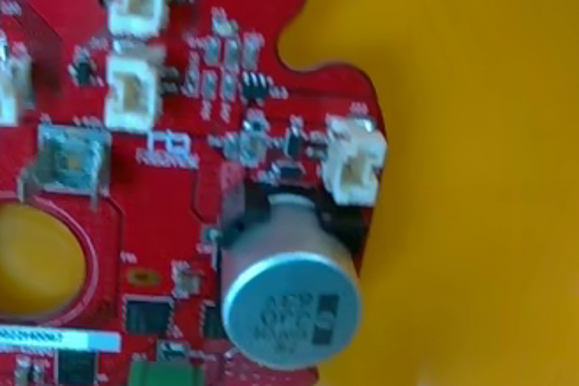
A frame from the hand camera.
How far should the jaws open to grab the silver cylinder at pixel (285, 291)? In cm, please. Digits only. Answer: 1.5
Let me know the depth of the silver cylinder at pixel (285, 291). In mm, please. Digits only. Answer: 75
